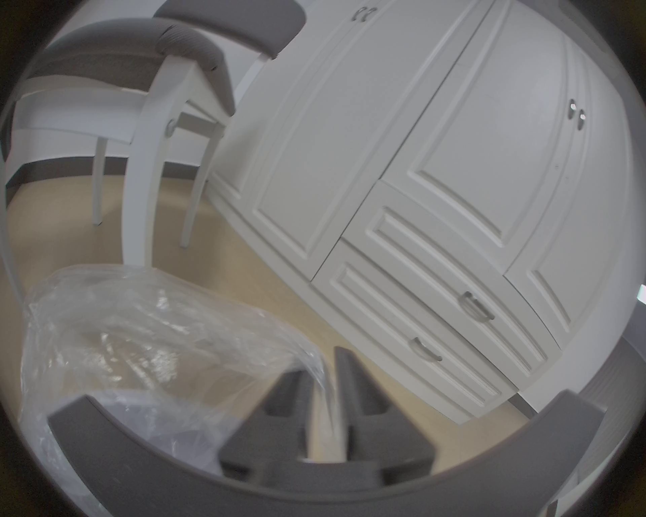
3D distance between point (238,136) and point (226,202) - 0.301 m.
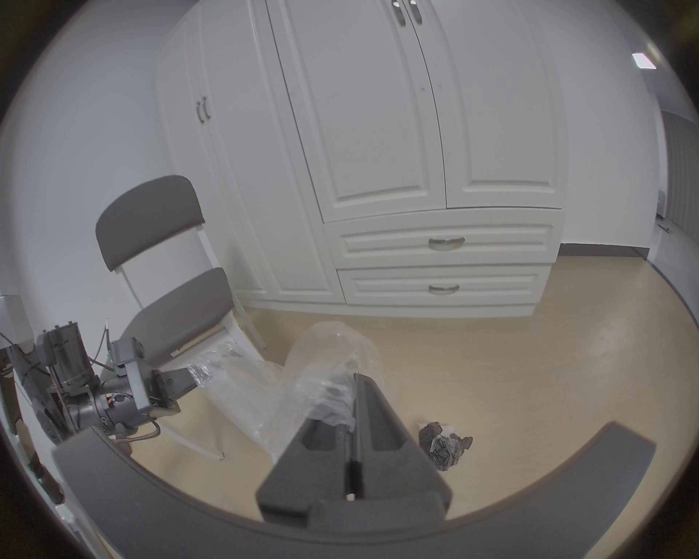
3D distance between point (279,237) and point (263,228) - 0.082 m.
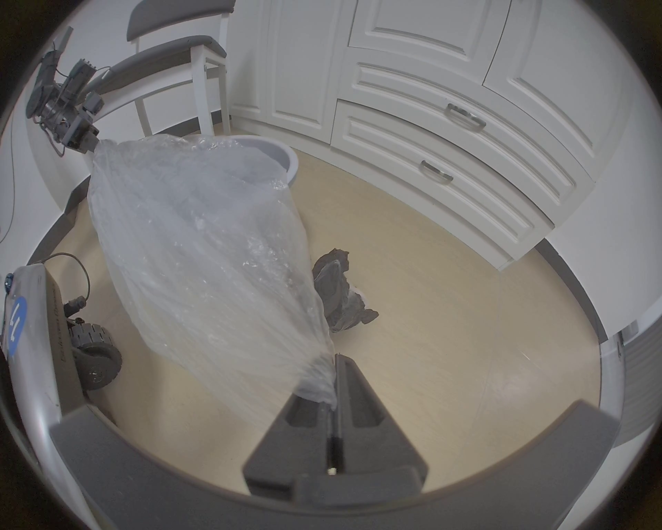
3D distance between point (458,323) and point (303,143) - 0.876 m.
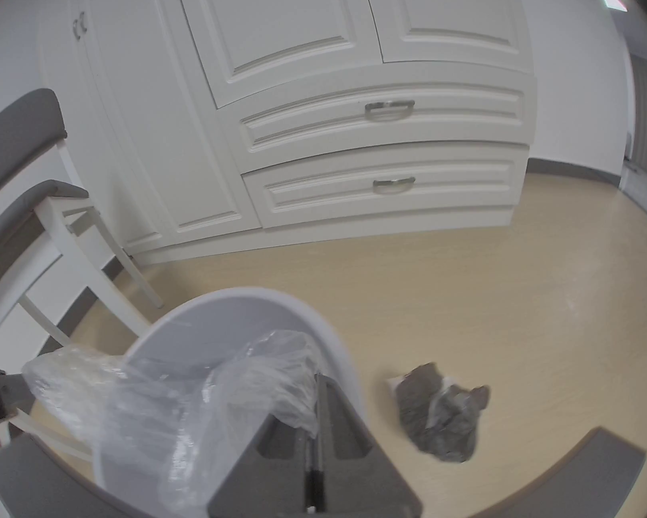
3D distance between point (397,151) and point (428,306) - 0.362 m.
